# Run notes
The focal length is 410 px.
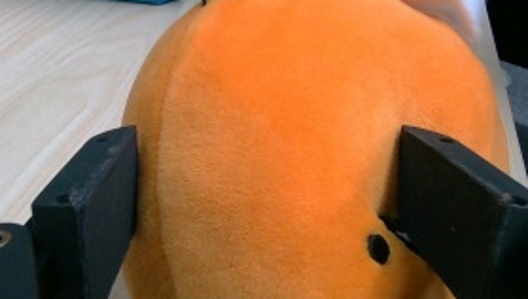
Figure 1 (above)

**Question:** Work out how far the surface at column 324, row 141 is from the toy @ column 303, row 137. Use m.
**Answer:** 0.005

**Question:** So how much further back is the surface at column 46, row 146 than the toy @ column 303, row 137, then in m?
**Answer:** 0.086

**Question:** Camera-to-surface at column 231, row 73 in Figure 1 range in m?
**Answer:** 0.088

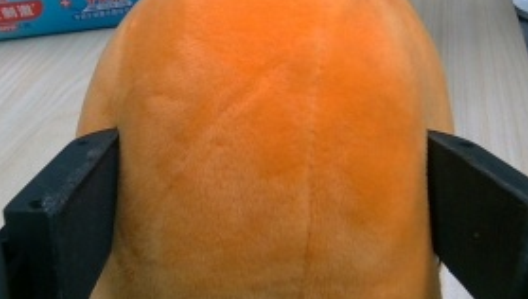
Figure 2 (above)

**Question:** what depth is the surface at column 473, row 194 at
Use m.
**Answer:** 0.080

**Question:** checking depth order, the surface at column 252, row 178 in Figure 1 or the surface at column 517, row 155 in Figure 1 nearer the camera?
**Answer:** surface at column 252, row 178 in Figure 1

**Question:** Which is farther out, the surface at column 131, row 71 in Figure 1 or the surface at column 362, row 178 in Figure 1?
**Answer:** surface at column 131, row 71 in Figure 1

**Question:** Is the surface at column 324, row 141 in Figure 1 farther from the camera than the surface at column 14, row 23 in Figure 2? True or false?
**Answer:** false

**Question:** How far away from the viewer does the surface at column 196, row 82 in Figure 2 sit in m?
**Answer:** 0.078

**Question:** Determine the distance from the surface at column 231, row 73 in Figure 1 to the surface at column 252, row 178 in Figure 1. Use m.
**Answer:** 0.023

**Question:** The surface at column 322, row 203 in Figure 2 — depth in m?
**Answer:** 0.075

